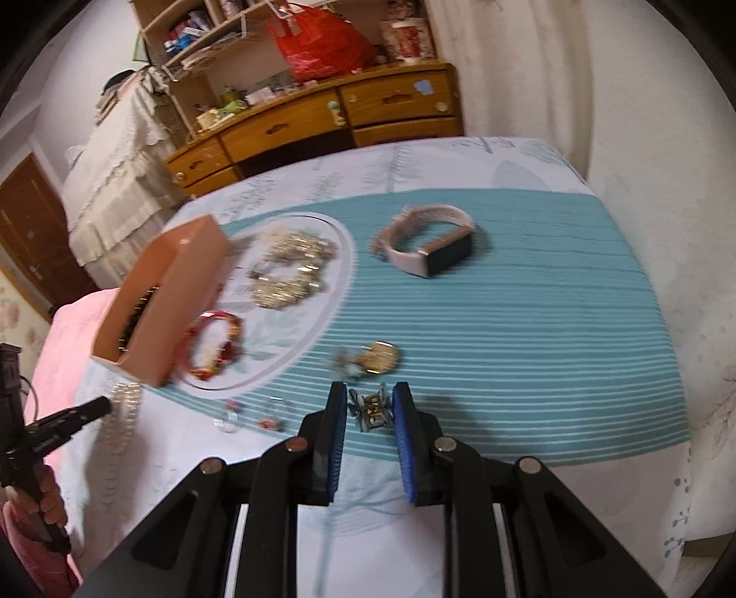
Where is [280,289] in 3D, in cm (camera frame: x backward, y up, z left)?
(-20.9, 2.1, 6.8)

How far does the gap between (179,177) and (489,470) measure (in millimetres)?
1392

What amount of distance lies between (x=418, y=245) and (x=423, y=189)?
8.3cm

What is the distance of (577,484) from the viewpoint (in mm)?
90

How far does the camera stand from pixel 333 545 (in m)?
0.104

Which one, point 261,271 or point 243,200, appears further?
point 243,200

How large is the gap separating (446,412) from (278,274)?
0.170m

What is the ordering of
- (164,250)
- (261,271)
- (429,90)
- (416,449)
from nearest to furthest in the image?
(416,449) → (261,271) → (164,250) → (429,90)

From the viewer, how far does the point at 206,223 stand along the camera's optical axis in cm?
24.1

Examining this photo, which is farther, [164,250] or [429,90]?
[429,90]

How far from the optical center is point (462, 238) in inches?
6.71

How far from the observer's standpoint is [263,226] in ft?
0.937

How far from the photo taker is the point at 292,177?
0.347 m

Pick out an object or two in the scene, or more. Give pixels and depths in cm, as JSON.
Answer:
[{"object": "small gold-and-blue clip", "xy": [373, 408], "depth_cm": 12.1}]

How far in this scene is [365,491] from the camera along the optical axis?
119 mm

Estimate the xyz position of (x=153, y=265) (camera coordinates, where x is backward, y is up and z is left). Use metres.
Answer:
(-0.283, 0.067, 0.280)

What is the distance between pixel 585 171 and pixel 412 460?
404 mm

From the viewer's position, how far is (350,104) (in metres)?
0.688
